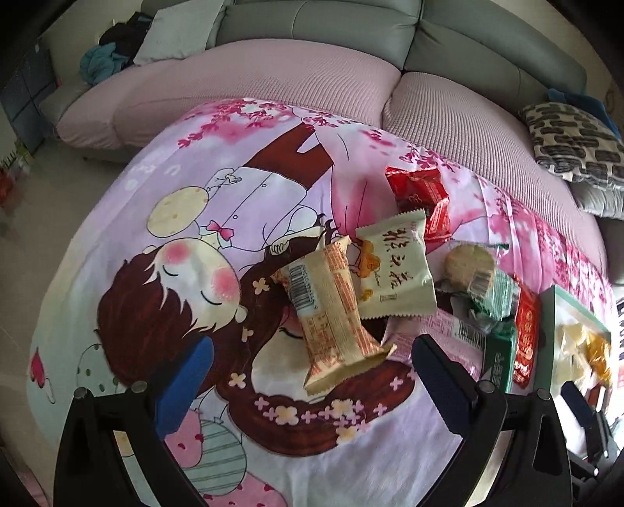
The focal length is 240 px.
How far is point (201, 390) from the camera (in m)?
0.151
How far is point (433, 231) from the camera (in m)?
0.198
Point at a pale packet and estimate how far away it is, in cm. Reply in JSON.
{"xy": [317, 282], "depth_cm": 15.4}
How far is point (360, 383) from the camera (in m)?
0.163
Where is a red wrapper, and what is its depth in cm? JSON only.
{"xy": [417, 189], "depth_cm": 18.7}
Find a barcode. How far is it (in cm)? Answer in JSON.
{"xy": [302, 295], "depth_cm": 15.4}
